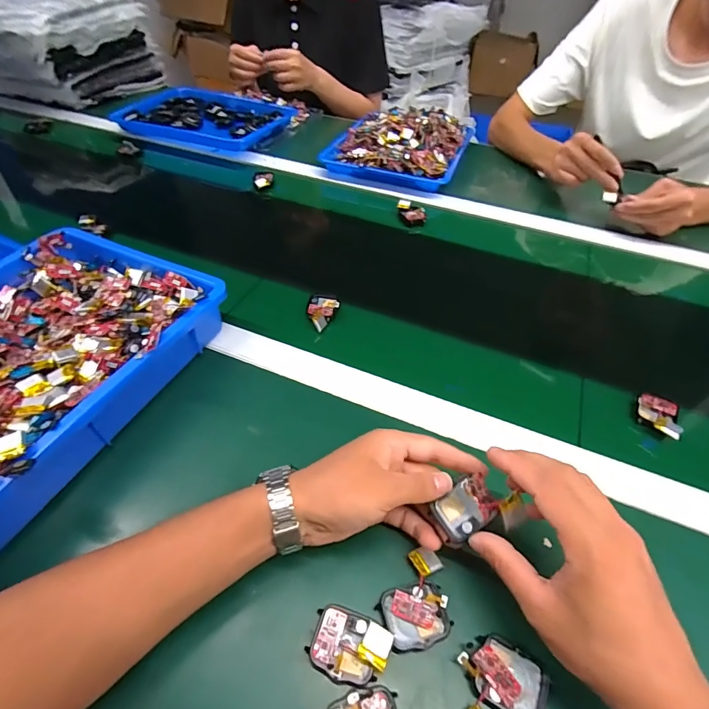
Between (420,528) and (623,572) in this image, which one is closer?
(623,572)

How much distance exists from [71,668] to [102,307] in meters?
0.305

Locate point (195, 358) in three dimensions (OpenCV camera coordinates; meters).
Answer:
(-0.170, 0.004, 0.437)

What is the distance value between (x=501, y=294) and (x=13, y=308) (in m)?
1.003

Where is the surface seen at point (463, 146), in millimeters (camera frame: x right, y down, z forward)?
(211, -404, 792)

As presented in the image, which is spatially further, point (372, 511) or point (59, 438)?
point (59, 438)

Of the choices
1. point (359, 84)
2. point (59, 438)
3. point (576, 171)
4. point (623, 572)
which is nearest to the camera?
point (623, 572)

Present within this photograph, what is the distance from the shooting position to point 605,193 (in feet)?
2.051

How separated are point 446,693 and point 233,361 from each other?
0.334 meters

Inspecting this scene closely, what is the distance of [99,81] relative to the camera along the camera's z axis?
896 millimetres

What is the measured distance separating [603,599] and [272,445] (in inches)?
10.88

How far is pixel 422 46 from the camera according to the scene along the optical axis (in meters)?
1.290

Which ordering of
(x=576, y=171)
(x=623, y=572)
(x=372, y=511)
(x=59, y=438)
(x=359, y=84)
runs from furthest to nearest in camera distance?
(x=359, y=84), (x=576, y=171), (x=59, y=438), (x=372, y=511), (x=623, y=572)

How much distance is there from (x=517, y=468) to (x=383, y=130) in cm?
74.5

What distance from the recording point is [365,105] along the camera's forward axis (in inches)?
39.10

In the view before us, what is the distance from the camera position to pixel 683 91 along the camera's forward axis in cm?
72.8

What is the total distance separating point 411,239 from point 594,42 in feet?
1.616

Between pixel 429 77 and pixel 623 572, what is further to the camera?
pixel 429 77

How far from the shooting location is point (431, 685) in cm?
26.6

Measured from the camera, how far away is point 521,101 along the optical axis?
834 millimetres

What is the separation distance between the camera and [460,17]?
1242 millimetres

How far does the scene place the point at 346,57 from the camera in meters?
0.978

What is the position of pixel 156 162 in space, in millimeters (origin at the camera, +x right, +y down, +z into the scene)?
(-369, -359, 763)
